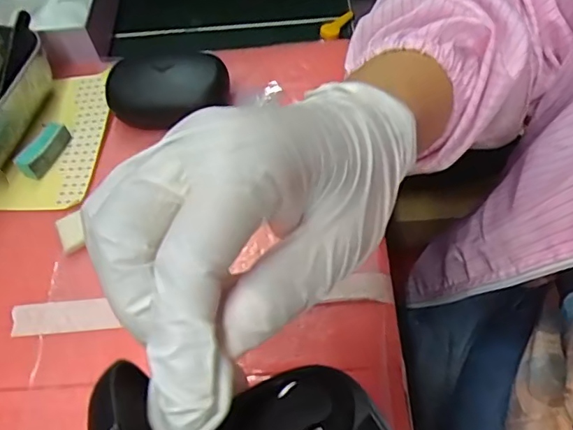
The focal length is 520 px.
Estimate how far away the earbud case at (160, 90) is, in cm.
37.1
